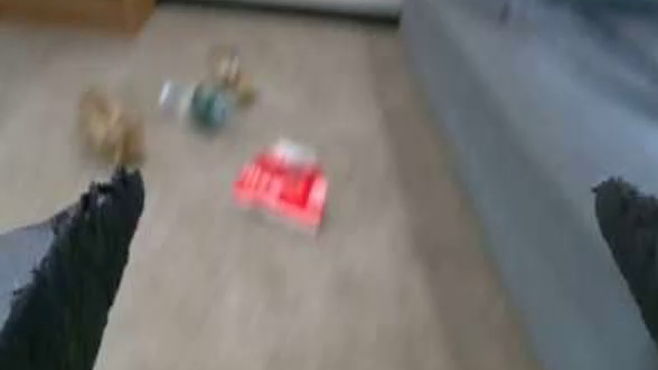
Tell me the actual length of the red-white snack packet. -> 6.0 inches
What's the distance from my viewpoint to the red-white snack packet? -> 36.6 inches
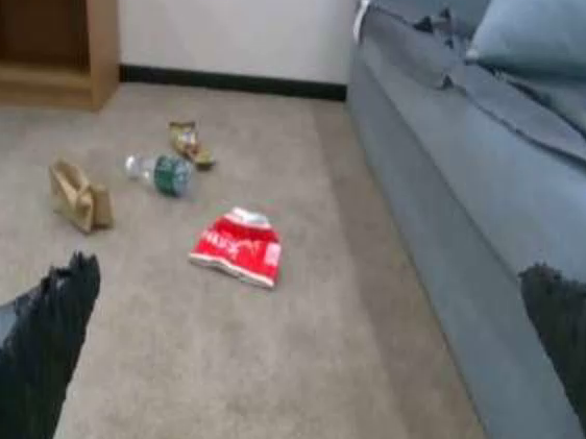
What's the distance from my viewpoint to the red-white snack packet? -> 37.0 inches
